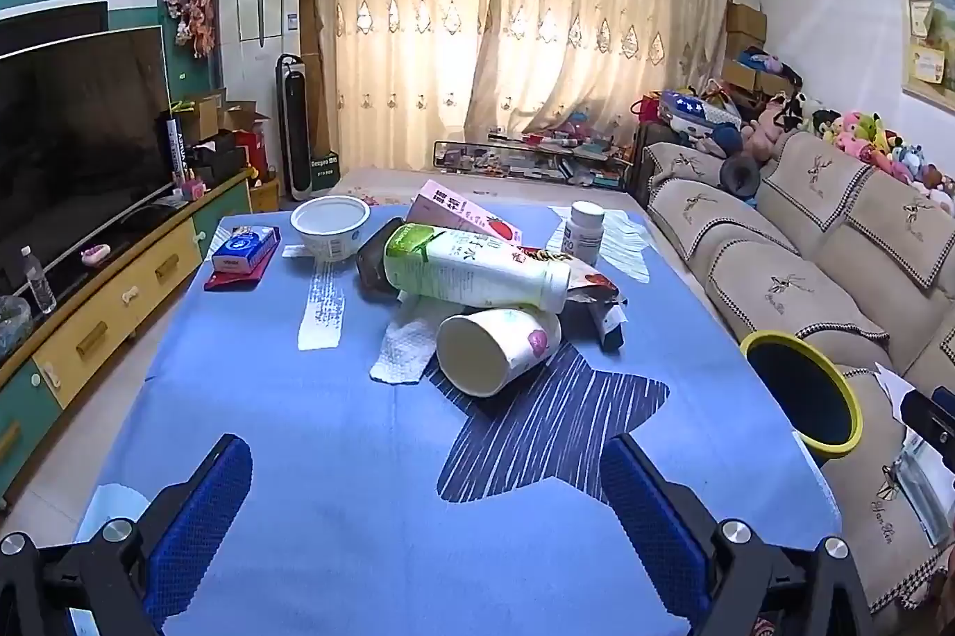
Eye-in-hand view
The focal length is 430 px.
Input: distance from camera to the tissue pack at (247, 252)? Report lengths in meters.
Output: about 0.469 m
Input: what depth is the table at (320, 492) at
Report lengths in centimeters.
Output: about 26.5 cm
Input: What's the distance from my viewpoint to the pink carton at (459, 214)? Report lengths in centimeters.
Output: about 43.0 cm
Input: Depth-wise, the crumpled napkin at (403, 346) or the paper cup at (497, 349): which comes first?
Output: the paper cup
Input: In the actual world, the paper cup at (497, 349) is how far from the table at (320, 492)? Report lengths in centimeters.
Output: about 15.8 cm
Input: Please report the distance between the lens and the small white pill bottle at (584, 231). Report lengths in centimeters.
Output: about 45.7 cm
